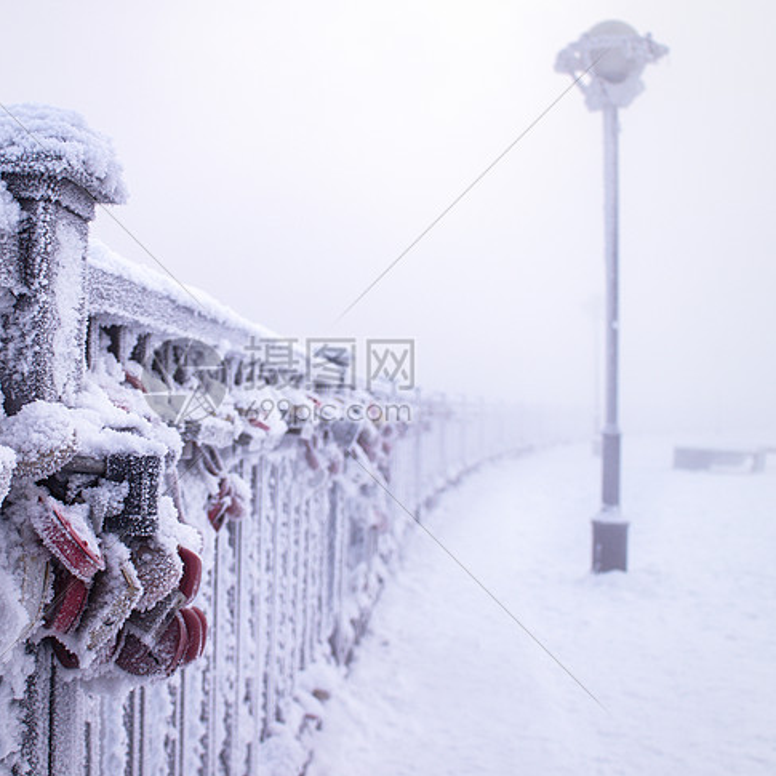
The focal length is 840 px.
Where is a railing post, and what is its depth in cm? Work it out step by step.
Pixel: (48, 292)
Edges: (42, 397), (55, 180)
Apparent size = √((55 - 42)² + (397 - 180)²) = 217 px
Actual size ≈ 32.2 cm
Depth = focal length · actual size / apparent size = 840 · 32.2 / 217 = 124.6 cm
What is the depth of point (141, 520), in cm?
125.5
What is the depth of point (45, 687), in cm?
128.4
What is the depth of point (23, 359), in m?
1.23
